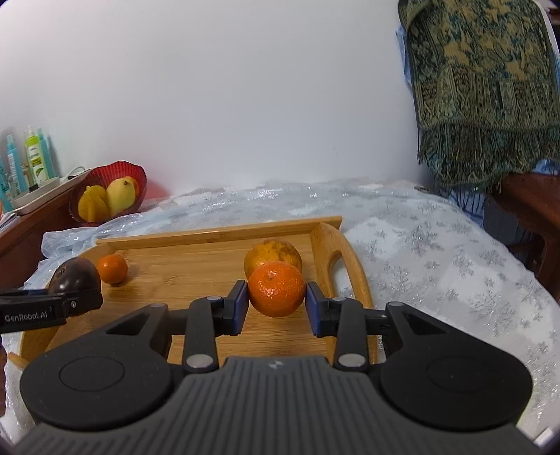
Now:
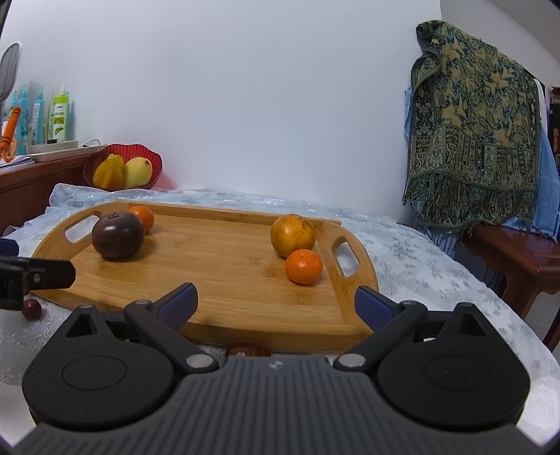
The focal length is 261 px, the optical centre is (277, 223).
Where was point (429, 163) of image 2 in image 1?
[441, 112]
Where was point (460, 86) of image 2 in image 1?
[457, 17]
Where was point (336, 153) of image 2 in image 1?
[333, 118]
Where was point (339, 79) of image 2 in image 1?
[316, 35]
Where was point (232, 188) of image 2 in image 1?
[228, 181]
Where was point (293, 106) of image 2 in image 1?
[271, 77]
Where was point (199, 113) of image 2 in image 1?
[172, 111]
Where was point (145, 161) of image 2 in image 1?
[124, 182]
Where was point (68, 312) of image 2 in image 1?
hidden
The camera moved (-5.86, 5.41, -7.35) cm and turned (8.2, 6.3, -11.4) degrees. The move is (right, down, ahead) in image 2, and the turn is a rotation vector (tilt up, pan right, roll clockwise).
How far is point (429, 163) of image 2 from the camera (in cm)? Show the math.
Match in image 1: (441, 112)
Lens distortion: too large to triangulate
Depth ~ 57.6 cm
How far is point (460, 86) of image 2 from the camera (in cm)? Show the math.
Match in image 1: (457, 17)
Lens distortion: too large to triangulate
Depth ~ 51.7 cm
